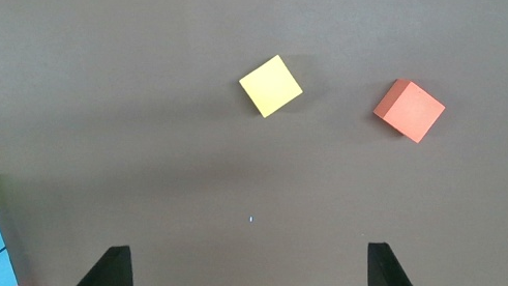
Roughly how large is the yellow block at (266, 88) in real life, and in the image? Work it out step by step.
True size ≈ 6.0 cm
Edge pixels: (252, 99), (289, 73)
Apparent size = sqrt((289 - 252)^2 + (99 - 73)^2) = 45 px
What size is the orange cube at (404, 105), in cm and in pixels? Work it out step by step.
True size ≈ 7.5 cm
Edge pixels: (387, 92), (430, 125)
Apparent size = sqrt((430 - 387)^2 + (125 - 92)^2) = 54 px
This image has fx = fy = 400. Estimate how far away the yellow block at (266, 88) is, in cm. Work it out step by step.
Depth = focal length * true size / apparent size = 400 * 6.0 / 45 = 53.3 cm
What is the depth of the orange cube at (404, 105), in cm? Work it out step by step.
Depth = focal length * true size / apparent size = 400 * 7.5 / 54 = 55.6 cm
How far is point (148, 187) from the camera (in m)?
0.607
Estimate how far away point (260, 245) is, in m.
0.619
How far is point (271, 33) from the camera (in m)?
0.578
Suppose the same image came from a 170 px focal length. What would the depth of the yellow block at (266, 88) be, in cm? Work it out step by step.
Depth = focal length * true size / apparent size = 170 * 6.0 / 45 = 22.7 cm
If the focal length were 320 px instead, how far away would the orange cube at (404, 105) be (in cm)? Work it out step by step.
Depth = focal length * true size / apparent size = 320 * 7.5 / 54 = 44.4 cm
